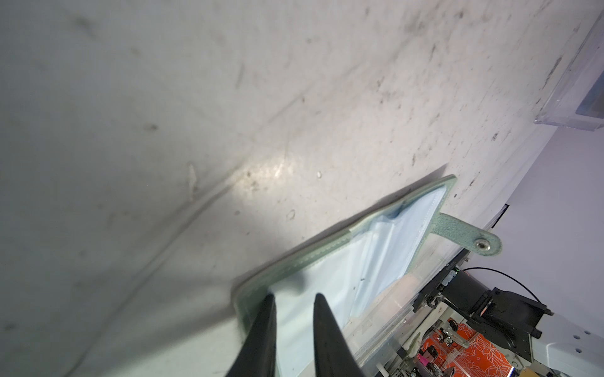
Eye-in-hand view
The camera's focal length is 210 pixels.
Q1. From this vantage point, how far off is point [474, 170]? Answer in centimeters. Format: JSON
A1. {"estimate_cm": 17.6}

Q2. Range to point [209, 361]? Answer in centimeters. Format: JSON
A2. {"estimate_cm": 8.5}

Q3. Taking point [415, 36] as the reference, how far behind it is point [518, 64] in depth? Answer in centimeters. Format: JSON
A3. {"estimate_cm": 5.8}

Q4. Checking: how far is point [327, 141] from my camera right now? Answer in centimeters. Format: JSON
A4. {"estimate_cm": 6.2}

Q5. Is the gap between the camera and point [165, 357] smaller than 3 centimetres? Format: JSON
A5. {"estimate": false}

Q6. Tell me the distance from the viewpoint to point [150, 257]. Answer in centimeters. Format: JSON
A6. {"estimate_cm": 5.1}

